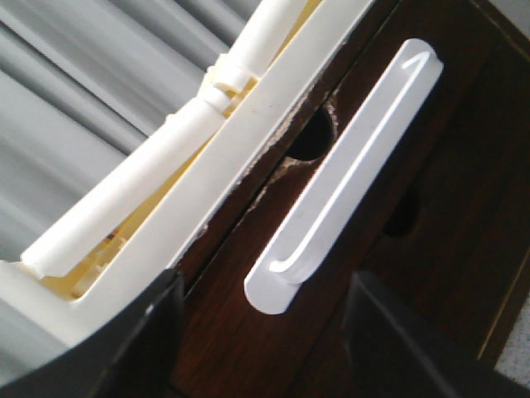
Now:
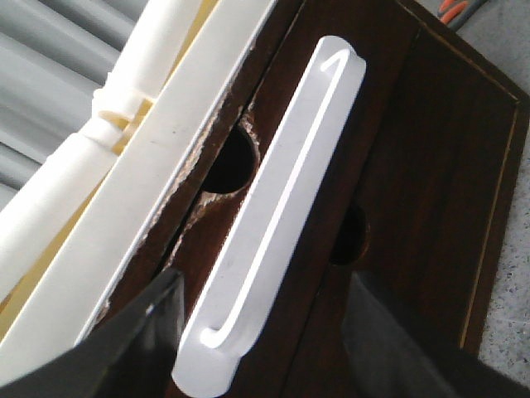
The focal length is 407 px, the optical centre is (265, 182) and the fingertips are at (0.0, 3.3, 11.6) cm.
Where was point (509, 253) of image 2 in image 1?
out of view
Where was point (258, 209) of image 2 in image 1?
[329, 177]
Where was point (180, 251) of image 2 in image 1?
[262, 199]
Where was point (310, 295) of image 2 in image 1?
[361, 256]
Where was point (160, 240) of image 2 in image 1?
[249, 188]
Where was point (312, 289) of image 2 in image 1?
[363, 252]
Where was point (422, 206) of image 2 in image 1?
[476, 201]
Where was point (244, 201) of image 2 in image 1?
[318, 168]
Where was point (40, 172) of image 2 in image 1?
[168, 123]
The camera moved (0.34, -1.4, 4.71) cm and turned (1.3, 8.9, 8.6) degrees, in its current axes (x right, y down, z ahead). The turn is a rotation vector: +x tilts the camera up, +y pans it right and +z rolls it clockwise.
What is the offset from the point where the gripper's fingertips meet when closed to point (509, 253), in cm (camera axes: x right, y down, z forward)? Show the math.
Same point in image 1: out of view, so can't triangulate
Depth ≈ 26.6 cm
Right of the camera ≈ 15.8 cm
Down from the camera ≈ 4.6 cm
From the fingertips = (right, down, depth) - fingertips = (15.8, 4.6, 26.6) - (0.0, 3.3, 11.6) = (15.8, 1.3, 15.0) cm
Between the fingers? no
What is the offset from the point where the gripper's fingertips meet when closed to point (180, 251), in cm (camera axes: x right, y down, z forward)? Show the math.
Same point in image 1: (262, 199)
Lens distortion: small
Without the rotation = (262, 199) rotated by (-1.3, -8.9, -8.6) degrees = (202, 214)
Disparity in y = 214 - 251 = -37 px
Pixels from centre = 214 - 182 = 32 px
Depth = (focal length × move down - pixels from centre × move ahead) / disparity = (407 × (-1.4) - 32 × 4.71) / (-37) = (-569.8 - 150.72) / (-37) = -720.52 / (-37) = 19.5 cm
Right of the camera = (x - centre x) × depth / focal length = (180 - 265) × 19.5 / 407 = -4.1 cm
Down from the camera = (y - centre y) × depth / focal length = (251 - 182) × 19.5 / 407 = 3.3 cm
From the fingertips = (right, down, depth) - fingertips = (-4.1, 3.3, 19.5) - (0.0, 3.3, 11.6) = (-4.1, 0.0, 7.9) cm
Between the fingers? no
